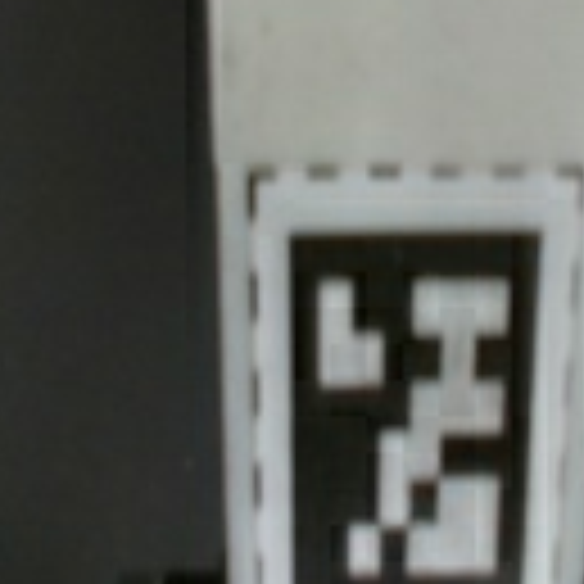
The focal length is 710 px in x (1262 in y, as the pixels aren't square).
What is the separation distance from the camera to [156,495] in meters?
0.15

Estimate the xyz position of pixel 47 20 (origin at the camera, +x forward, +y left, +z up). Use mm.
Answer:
(131, 44, 28)

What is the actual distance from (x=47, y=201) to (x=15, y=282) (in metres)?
0.01

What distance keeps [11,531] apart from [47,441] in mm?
15

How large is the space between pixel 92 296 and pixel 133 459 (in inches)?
0.82

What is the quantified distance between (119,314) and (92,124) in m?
0.02

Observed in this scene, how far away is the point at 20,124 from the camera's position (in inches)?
5.32

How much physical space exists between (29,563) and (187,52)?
0.233ft

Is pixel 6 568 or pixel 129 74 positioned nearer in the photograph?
pixel 129 74

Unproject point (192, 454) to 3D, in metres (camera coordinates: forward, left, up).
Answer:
(0.148, 0.020, -0.019)

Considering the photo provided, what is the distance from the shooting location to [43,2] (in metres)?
0.13

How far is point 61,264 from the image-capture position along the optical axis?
0.14 metres

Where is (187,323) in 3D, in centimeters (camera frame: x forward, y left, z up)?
(14.2, 2.0, -0.3)

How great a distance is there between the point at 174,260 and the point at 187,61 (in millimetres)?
22

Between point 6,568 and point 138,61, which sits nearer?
point 138,61

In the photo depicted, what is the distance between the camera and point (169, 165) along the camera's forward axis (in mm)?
134

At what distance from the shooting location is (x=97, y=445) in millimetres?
149

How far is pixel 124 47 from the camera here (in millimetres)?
130

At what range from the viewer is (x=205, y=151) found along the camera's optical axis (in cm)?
13.4

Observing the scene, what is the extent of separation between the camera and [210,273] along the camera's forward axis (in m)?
0.14
